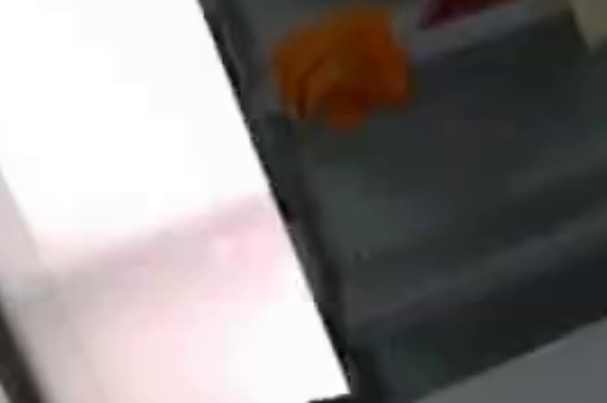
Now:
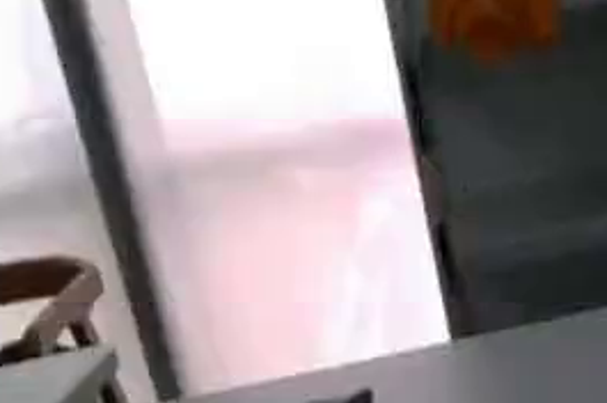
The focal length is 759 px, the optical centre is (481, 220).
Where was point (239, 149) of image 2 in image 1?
[117, 250]
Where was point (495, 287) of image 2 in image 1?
[400, 351]
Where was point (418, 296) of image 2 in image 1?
[331, 365]
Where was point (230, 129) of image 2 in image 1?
[103, 230]
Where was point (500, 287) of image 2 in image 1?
[406, 349]
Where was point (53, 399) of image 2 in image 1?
out of view
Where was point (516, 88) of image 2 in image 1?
[390, 142]
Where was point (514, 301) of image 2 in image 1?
[426, 354]
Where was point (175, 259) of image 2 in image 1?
[67, 376]
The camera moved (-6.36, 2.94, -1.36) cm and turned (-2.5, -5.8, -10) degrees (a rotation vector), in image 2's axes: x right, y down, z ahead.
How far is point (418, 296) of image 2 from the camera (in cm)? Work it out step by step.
Same point in image 1: (331, 365)
Lens distortion: small
Without the rotation = (331, 365) rotated by (2.5, 5.8, 10) degrees = (390, 308)
Disparity in x = 390 - 418 = -28 px
Pixels from centre = 390 - 481 = -91 px
Depth = (focal length * move right - pixels from centre * move ahead) / disparity = (759 * (-6.36) - (-91) * (-1.36)) / (-28) = (-4827.24 - 123.76) / (-28) = -4951 / (-28) = 176.8 cm
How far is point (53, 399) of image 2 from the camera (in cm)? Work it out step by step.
Same point in image 1: out of view, so can't triangulate
Estimated depth ~ 66.7 cm
